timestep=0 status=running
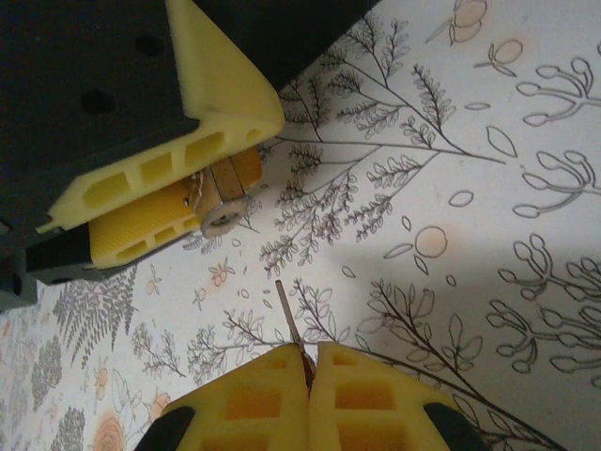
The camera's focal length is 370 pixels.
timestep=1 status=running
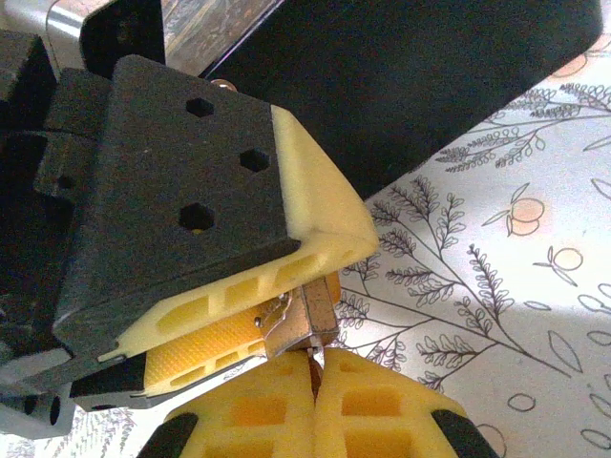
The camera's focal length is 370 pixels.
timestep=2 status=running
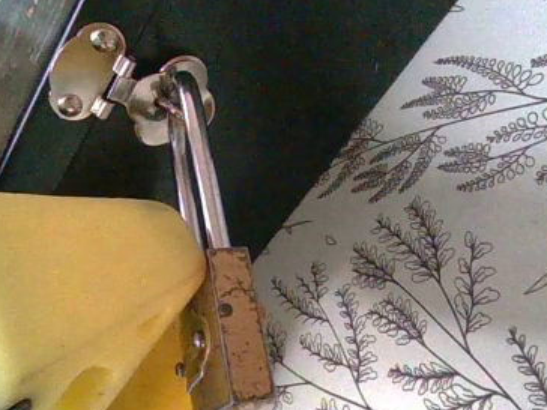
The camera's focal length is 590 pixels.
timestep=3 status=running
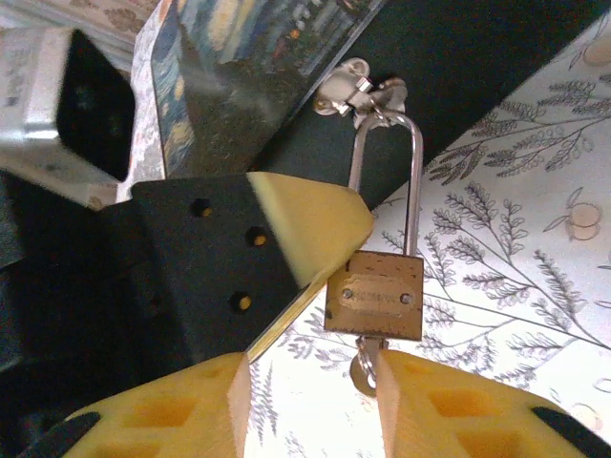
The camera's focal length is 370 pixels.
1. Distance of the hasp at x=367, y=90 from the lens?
13.0 cm.
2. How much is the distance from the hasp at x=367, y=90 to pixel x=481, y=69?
4.9 cm.
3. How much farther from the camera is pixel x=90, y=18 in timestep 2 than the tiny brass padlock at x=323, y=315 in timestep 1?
3.5 cm.
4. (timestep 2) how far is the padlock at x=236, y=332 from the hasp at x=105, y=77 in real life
6.4 cm.
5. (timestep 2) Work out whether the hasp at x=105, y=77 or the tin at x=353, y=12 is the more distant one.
The tin.
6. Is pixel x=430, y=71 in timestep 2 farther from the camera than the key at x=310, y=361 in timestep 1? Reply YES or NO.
YES.
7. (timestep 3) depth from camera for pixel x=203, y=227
10.0 cm.
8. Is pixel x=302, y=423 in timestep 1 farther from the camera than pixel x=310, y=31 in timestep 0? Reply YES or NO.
NO.
